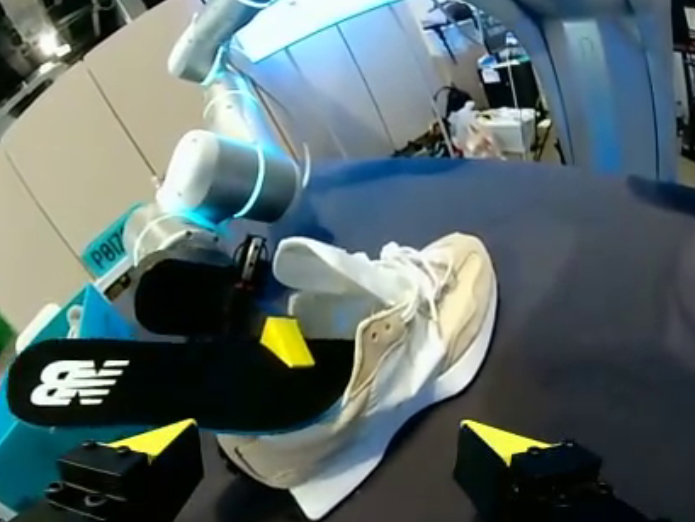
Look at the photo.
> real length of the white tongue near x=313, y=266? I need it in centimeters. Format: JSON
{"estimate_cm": 9.2}
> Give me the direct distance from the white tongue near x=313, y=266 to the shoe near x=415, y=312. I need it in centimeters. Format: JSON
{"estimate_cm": 7.8}
